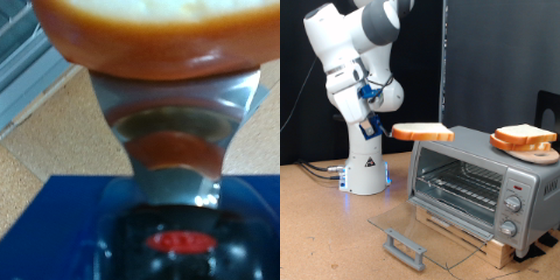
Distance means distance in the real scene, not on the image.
range the spot at (52, 69) to the spot at (42, 62)	1.0 cm
the spot at (42, 62) z-depth	32.7 cm
depth at the spot at (8, 42)	31.2 cm
Distance (the spot at (61, 125), the spot at (8, 42))	10.6 cm
measured depth of the spot at (92, 114)	39.0 cm
the spot at (52, 69) camera distance	32.9 cm
